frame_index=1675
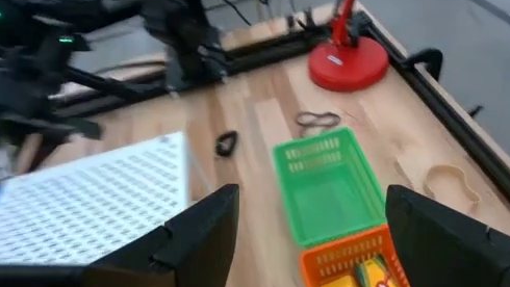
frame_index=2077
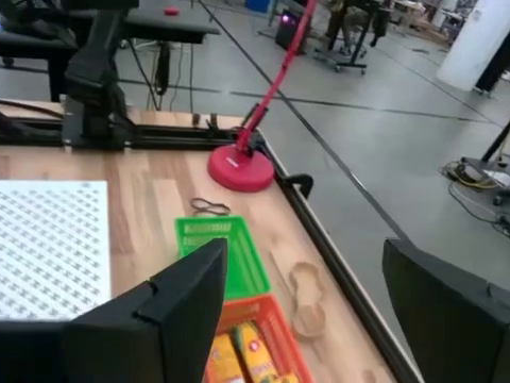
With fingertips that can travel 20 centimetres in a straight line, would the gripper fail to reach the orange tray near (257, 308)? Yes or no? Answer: Yes
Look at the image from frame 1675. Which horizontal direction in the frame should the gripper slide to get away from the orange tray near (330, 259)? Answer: Left
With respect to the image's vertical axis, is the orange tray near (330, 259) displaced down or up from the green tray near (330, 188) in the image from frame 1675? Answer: Down
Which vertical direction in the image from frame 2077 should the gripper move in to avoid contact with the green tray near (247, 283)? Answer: Up
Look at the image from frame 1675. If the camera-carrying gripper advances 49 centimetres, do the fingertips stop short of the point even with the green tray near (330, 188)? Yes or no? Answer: No
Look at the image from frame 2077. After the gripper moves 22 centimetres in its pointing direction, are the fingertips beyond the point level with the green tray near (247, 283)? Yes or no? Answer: No
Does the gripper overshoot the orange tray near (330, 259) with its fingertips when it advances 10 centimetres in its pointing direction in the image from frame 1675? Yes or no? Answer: No
